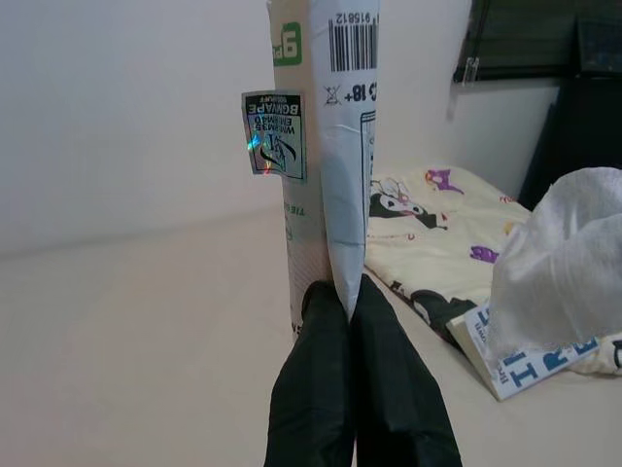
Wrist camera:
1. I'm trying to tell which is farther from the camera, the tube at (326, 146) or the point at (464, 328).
The point at (464, 328).
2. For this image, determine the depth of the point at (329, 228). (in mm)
93 mm.
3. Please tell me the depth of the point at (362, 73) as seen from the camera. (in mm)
82 mm.
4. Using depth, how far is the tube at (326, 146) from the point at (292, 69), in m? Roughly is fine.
0.02 m.
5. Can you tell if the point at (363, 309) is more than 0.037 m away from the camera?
Yes.
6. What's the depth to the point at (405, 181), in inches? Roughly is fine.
45 in.
